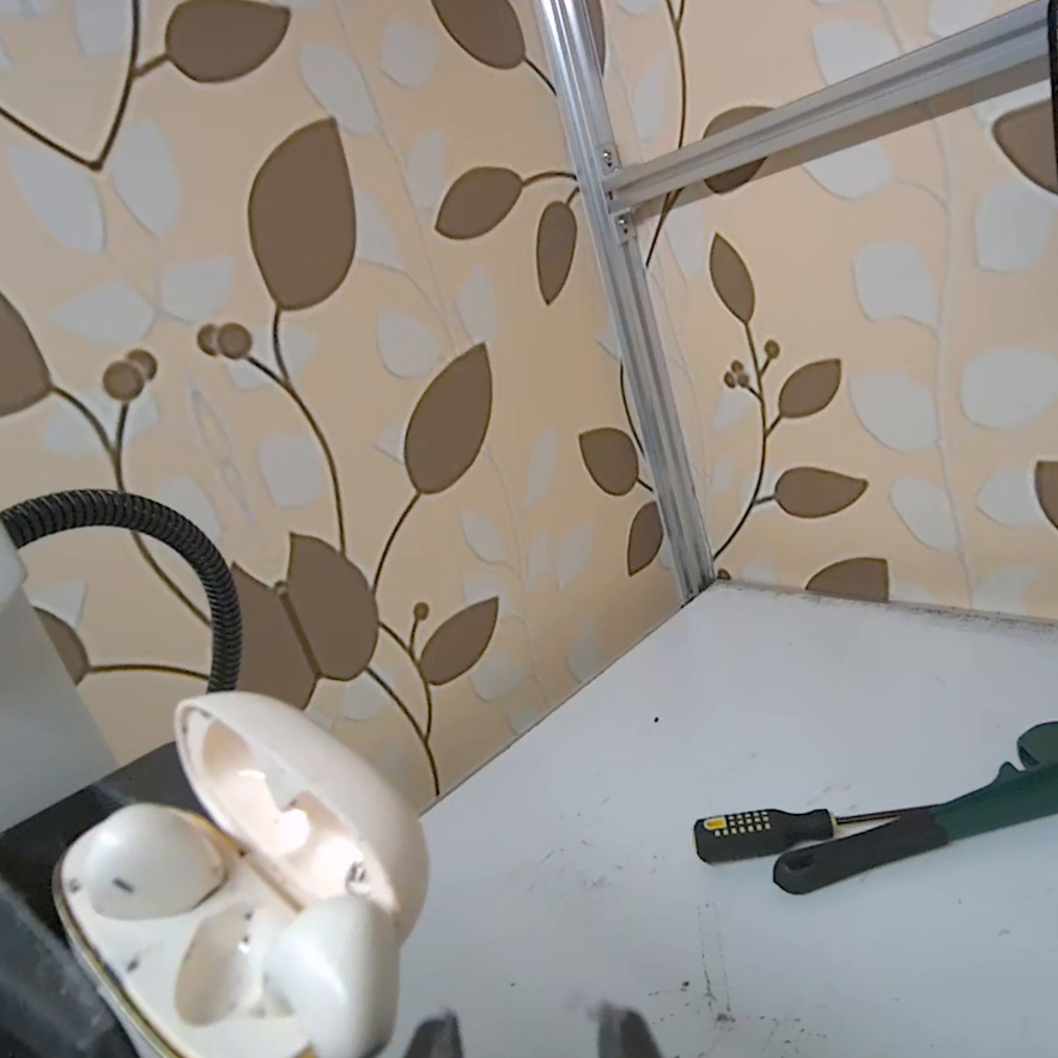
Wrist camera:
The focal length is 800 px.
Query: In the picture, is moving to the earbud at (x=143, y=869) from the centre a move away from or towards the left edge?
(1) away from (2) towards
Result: (2) towards
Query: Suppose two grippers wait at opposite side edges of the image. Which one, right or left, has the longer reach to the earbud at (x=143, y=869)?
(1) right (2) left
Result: (1) right
